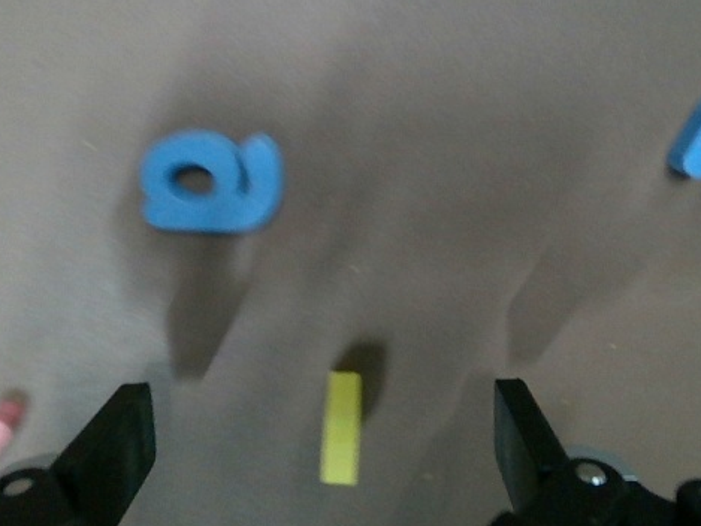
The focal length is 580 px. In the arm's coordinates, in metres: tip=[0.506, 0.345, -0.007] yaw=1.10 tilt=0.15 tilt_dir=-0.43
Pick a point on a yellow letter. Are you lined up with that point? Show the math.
Yellow letter: pixel (341, 428)
Going straight down, the gripper lands at: (325, 389)
Offset right in the image: about 0.004 m
Offset up in the image: about 0.005 m, ignoring height (the point only appears below the landing spot because of the viewpoint)
Image right, in the arm's axes = (cos(yaw), sin(yaw)) = (cos(1.10), sin(1.10)) = (0.454, 0.891)
Image up, in the arm's axes = (-sin(yaw), cos(yaw)) = (-0.891, 0.454)
Move = offset right * image right + offset up * image up = 0.004 * (0.454, 0.891) + 0.005 * (-0.891, 0.454) = (-0.003, 0.006) m
New position = tip + move = (0.506, 0.345) + (-0.003, 0.006) = (0.503, 0.351) m
Length of the move = sqrt((-0.003)^2 + 0.006^2) = 0.007 m
Lined up (within 0.02 m)? 0.007 < 0.02, so yes
